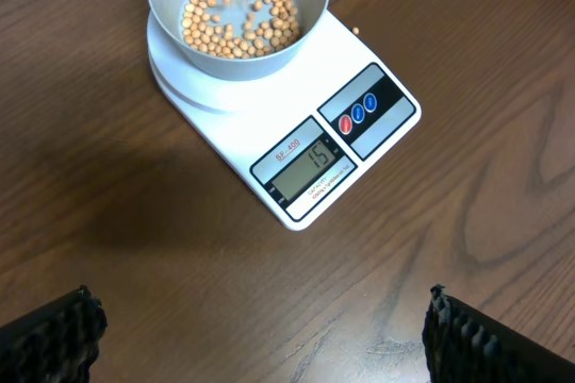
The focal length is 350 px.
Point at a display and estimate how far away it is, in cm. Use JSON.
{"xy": [317, 159], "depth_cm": 26.9}
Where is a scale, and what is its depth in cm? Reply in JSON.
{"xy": [300, 127], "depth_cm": 27.0}
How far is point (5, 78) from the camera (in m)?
0.294
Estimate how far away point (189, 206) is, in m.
0.275
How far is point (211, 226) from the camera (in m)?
0.272
